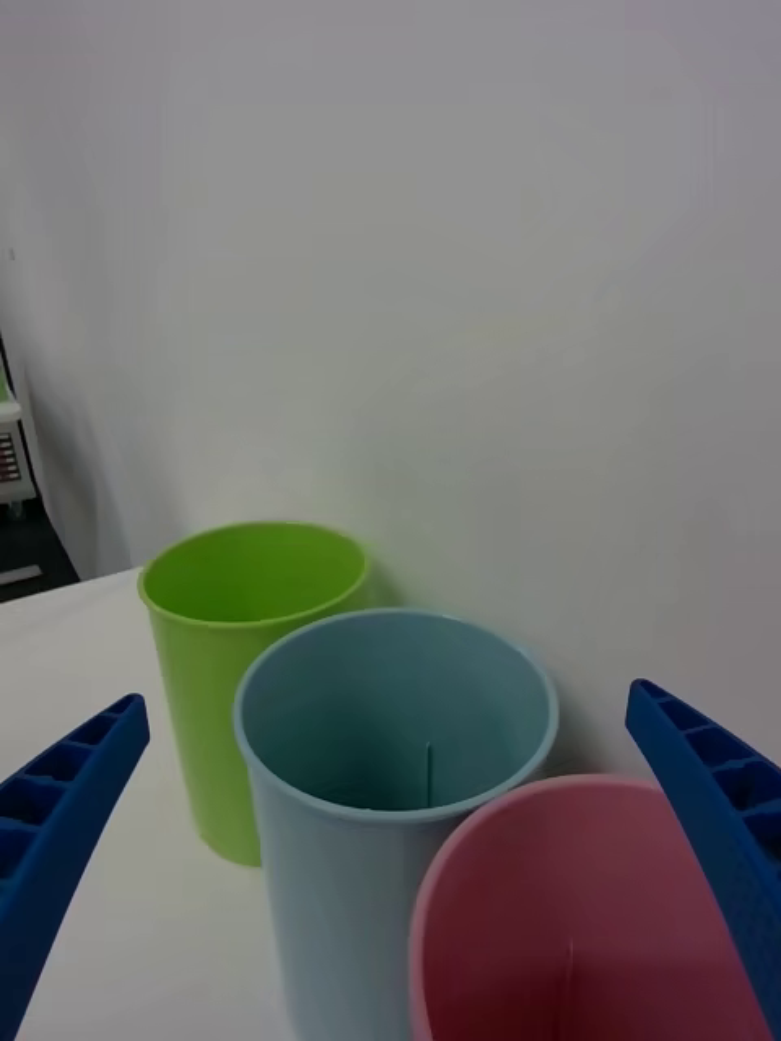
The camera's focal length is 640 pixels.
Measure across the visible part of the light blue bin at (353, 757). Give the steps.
Physical size ≈ 20.8 cm
Edge pixels: (280, 952), (443, 617)
Size in pixels = √((443 - 280)² + (952 - 617)²) = 373 px
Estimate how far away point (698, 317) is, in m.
0.255
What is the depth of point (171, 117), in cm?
65.8
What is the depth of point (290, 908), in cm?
31.8
